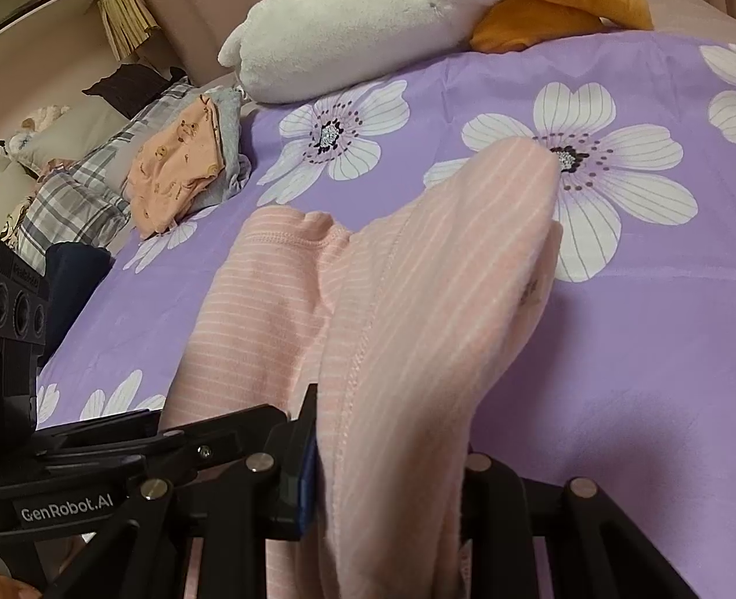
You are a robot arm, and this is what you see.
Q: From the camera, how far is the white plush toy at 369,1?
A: About 29.9 centimetres
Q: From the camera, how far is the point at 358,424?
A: About 8.4 centimetres
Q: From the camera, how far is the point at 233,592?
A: About 4.2 centimetres
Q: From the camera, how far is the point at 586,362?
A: About 14.2 centimetres
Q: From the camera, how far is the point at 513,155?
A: About 9.3 centimetres
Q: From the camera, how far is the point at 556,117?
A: About 27.9 centimetres
